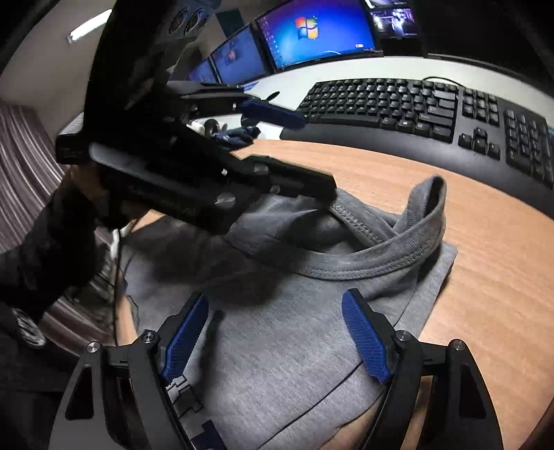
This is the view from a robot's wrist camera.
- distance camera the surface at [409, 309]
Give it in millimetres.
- 105 millimetres
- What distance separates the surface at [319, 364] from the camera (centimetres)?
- 10.0 centimetres
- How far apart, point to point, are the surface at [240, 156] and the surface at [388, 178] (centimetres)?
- 27.1 centimetres
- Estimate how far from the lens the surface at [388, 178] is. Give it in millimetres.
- 191 millimetres
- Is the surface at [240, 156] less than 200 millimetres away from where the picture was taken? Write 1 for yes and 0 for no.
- 0
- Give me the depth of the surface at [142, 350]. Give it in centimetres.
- 6.4 centimetres
